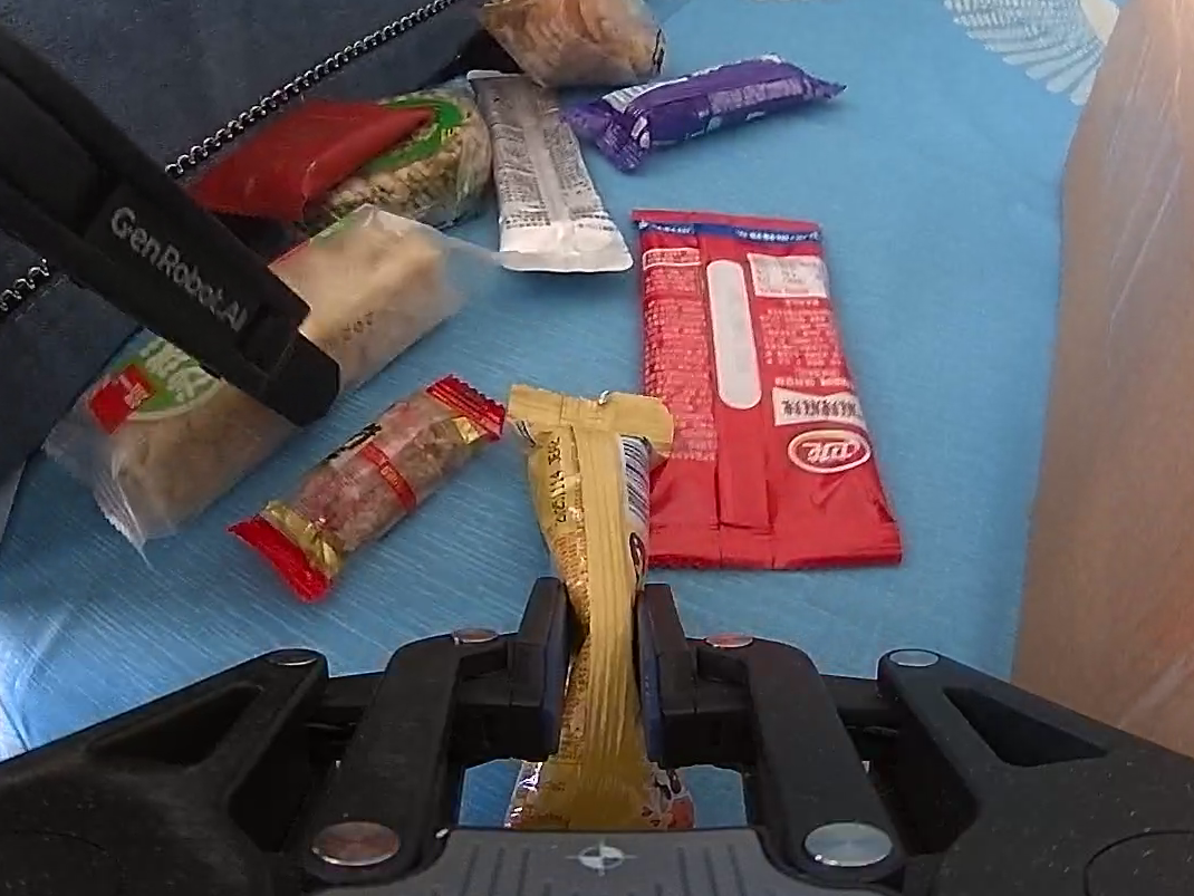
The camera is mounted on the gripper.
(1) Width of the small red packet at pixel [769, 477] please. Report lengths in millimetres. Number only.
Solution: 56
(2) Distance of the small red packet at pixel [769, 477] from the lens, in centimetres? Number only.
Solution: 20.4
